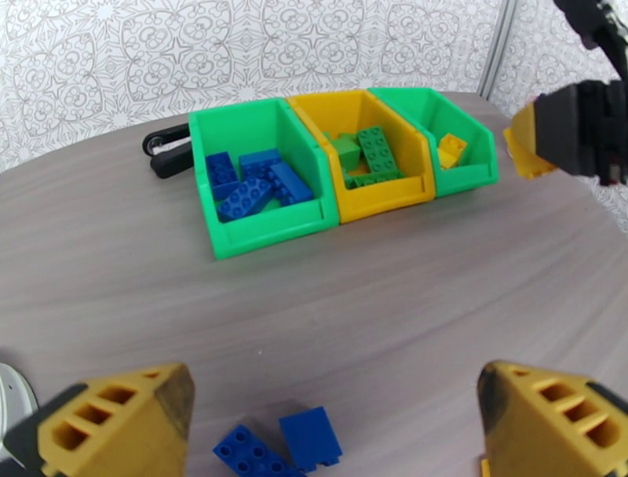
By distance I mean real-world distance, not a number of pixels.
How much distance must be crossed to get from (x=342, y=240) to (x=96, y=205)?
0.314m

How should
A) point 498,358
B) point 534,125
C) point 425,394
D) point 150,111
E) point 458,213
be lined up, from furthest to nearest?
point 150,111
point 458,213
point 498,358
point 425,394
point 534,125

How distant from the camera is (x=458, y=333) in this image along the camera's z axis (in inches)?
10.78

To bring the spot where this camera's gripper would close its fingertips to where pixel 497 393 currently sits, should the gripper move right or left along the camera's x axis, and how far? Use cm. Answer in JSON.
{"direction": "right", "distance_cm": 4.8}

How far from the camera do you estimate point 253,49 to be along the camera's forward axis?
1.618ft

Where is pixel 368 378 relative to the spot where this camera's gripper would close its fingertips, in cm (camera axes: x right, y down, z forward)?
(2.9, 7.1, 15.0)

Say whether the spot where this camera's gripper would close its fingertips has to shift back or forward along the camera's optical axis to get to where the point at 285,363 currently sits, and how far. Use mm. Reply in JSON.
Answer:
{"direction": "forward", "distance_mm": 153}

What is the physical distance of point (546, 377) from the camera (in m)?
0.069

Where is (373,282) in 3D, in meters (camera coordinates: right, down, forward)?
(0.041, 0.051, 0.306)

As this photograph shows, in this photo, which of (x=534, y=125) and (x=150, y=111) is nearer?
(x=534, y=125)

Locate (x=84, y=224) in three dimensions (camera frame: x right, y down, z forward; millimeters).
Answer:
(-299, -4, 311)

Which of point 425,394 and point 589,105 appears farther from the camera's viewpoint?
point 425,394

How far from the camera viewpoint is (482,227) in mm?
373

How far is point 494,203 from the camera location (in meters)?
0.409

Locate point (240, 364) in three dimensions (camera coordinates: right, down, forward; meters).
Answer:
(-0.071, 0.108, 0.237)

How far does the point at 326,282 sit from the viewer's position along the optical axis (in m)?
0.300

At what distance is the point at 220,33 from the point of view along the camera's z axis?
44.8cm

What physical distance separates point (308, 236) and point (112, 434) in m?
0.294

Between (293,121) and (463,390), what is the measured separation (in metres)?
0.314

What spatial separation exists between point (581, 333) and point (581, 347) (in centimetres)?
1.8

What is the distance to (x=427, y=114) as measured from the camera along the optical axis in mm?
480

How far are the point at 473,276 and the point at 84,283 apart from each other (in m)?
0.410

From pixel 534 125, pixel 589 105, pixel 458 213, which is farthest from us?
pixel 458 213

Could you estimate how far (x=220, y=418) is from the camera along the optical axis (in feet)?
0.667

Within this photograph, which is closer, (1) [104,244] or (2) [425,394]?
(2) [425,394]

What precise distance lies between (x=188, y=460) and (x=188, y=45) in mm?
560

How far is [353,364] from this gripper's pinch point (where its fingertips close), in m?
0.171
